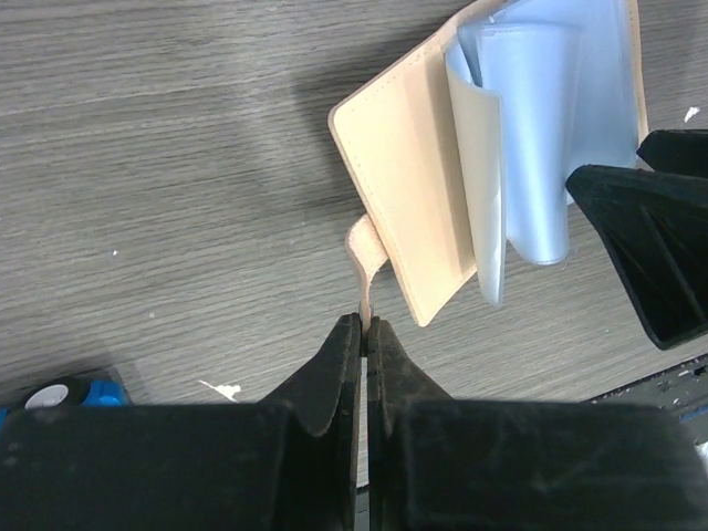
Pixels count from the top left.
- Length of the straight line joining the surface at x=387, y=23 and the surface at x=128, y=206 in cm? Round it.
= 12
- Farther one, the surface at x=269, y=336 or the surface at x=120, y=208?
= surface at x=269, y=336
- Between the surface at x=120, y=208 and the surface at x=269, y=336, what's the distance in cm? Round it.
= 8
- I'd like the distance from the camera to the surface at x=85, y=52. [cm] Round it.
= 15
